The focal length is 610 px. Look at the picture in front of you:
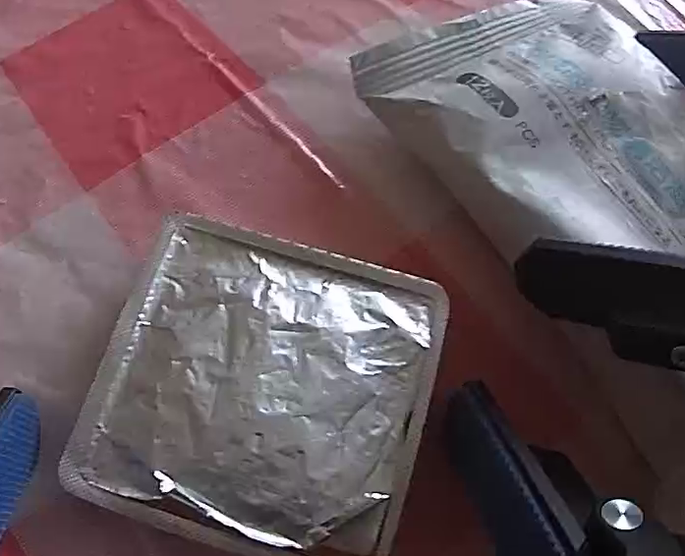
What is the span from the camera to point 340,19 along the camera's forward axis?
6.56 inches

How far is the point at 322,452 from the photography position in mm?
108

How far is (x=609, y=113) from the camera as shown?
0.139 meters

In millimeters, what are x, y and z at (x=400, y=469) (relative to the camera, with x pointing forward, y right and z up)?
(109, 12, -36)

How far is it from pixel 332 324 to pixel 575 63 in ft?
0.316

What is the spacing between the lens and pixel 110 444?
102 millimetres

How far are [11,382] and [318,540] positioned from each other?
0.072 m

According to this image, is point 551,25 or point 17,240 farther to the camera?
point 551,25

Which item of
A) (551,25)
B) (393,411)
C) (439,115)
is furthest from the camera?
(551,25)

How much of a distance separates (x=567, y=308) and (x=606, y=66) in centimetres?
7.7

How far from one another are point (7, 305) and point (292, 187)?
0.236 feet

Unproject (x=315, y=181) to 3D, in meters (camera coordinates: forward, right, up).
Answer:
(0.143, -0.006, 0.023)

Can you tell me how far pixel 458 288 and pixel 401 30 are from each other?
8.1cm

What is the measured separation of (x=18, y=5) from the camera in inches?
6.12

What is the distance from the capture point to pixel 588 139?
135mm

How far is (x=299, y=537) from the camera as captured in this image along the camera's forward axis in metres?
0.101

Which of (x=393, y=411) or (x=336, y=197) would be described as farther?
(x=336, y=197)

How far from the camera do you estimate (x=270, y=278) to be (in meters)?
0.121

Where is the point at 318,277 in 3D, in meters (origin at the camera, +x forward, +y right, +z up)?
(0.123, -0.005, 0.000)

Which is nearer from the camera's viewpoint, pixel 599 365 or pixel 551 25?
pixel 599 365

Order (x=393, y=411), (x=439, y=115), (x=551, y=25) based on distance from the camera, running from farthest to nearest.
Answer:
(x=551, y=25) → (x=439, y=115) → (x=393, y=411)

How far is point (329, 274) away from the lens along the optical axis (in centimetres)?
12.3

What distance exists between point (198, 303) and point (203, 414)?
22mm
